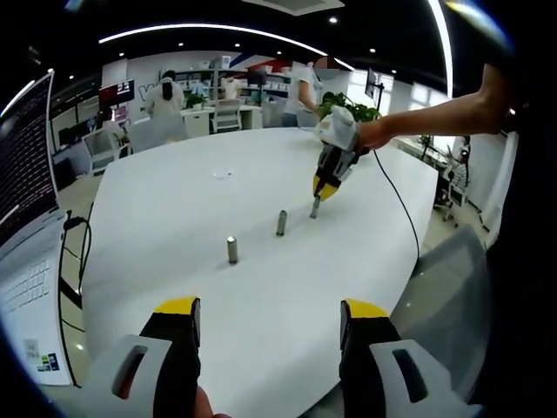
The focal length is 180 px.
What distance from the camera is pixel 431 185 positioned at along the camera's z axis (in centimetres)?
81.6

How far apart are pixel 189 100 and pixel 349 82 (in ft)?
16.63

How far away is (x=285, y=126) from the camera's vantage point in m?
1.63

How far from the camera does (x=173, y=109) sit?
6.004 feet

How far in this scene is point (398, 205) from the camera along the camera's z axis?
0.54 m

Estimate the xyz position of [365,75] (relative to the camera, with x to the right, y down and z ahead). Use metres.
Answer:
(2.975, -4.650, 4.123)

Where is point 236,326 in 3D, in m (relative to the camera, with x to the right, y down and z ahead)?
(-0.053, 0.154, 0.223)

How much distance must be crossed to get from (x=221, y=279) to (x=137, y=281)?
162 millimetres

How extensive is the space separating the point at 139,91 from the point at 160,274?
593.4 centimetres

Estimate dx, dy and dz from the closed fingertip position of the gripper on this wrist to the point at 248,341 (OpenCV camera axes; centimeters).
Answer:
(-3.8, 11.0, 9.1)

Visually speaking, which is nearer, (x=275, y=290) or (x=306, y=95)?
(x=275, y=290)

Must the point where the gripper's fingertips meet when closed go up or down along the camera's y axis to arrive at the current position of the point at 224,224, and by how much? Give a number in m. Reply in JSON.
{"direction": "up", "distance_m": 0.044}

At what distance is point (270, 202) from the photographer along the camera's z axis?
18.70 inches

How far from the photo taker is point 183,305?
0.09 m

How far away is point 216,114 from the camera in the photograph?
2556 mm

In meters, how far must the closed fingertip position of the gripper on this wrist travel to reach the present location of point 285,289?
0.18

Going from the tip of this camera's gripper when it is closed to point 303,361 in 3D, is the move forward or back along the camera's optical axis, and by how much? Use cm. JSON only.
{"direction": "forward", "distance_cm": 7.2}

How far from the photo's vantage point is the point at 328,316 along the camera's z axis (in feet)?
0.81

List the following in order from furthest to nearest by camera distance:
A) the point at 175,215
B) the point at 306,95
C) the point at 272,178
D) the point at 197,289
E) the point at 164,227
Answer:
1. the point at 306,95
2. the point at 272,178
3. the point at 175,215
4. the point at 164,227
5. the point at 197,289

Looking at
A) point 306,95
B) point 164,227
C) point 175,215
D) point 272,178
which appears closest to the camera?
point 164,227

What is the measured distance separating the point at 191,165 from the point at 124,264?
0.48 meters

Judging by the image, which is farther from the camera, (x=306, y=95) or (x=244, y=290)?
(x=306, y=95)

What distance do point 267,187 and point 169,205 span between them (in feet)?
0.93

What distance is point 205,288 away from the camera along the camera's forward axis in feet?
0.87

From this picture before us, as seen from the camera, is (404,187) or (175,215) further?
(404,187)

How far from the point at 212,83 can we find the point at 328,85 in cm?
396.4

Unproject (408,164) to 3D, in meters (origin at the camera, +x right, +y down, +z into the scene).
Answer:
(1.018, -0.404, 1.080)
